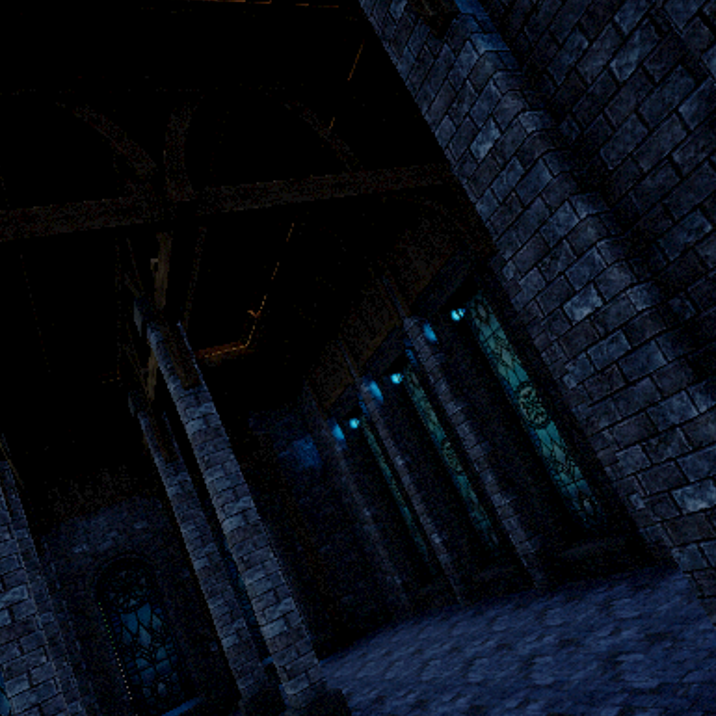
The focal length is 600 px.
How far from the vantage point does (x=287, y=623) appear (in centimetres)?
859

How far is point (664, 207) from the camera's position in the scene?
147 inches

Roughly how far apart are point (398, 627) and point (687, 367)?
12944 millimetres

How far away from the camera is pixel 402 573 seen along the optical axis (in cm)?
1561

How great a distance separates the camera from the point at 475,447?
36.4 ft

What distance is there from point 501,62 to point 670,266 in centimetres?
196

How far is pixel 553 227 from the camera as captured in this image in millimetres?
4188

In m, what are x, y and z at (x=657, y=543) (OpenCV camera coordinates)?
(4.22, 2.62, 7.95)

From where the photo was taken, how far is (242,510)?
9.12 metres

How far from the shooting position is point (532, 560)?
34.3 feet

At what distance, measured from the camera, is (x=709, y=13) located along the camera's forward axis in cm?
298

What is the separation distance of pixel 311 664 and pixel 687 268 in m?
7.42

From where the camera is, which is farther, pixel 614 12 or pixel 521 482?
pixel 521 482

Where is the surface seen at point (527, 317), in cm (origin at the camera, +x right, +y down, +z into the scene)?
(266, -62, 908)

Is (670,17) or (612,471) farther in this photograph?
(612,471)

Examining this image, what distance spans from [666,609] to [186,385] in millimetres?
7284

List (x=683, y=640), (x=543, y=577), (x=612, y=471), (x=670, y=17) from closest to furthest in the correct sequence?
(x=670, y=17) < (x=683, y=640) < (x=612, y=471) < (x=543, y=577)

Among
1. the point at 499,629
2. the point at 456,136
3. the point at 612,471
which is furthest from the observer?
the point at 499,629

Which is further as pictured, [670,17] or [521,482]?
[521,482]

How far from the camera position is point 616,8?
370cm

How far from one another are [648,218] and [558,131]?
3.14 feet

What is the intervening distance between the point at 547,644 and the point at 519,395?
4.32 metres

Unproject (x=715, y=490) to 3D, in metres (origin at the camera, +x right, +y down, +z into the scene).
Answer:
(2.27, 0.84, 3.57)
